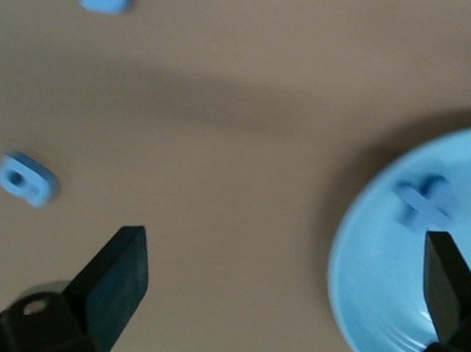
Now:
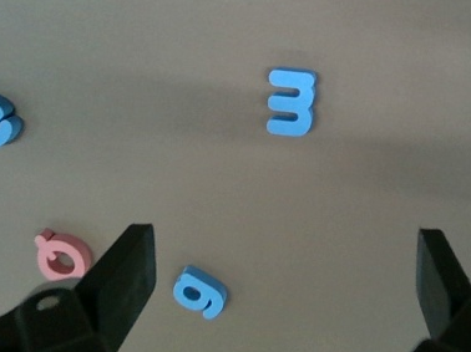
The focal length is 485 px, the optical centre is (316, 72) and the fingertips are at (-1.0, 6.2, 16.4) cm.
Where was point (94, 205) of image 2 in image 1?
out of view
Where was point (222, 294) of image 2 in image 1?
[49, 181]
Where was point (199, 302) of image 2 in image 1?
[26, 189]
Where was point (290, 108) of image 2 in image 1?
out of view
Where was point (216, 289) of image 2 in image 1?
[42, 176]
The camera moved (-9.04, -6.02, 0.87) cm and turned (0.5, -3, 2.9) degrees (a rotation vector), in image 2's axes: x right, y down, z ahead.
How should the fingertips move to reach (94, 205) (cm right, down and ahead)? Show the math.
In image 1: out of view, so can't triangulate
Estimated depth ≈ 29.9 cm
Right of the camera ≈ -13.9 cm
Down from the camera ≈ 8.3 cm
Offset = (right, down, depth) - fingertips = (-13.9, 8.3, 29.9) - (-1.0, 6.2, 16.4) = (-12.9, 2.1, 13.5) cm
Between the fingers? no
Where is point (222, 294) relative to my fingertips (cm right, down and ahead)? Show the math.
In image 1: (49, 181)
Lens distortion: small
Corrected for the turn = (49, 181) rotated by (-0.5, 3, -2.9) degrees = (86, 195)
Parallax in x = 86 - 222 = -136 px
Pixels from centre = 86 - 316 = -230 px
Depth = (focal length · move right - pixels from centre · move ahead) / parallax = (485 · (-9.04) - (-230) · 0.87) / (-136) = (-4384.4 - (-200.1)) / (-136) = -4184.3 / (-136) = 30.8 cm
Right of the camera ≈ -6.0 cm
Down from the camera ≈ 14.2 cm
Offset = (right, down, depth) - fingertips = (-6.0, 14.2, 30.8) - (-1.0, 6.2, 16.4) = (-5.0, 8.0, 14.4) cm
Between the fingers? no
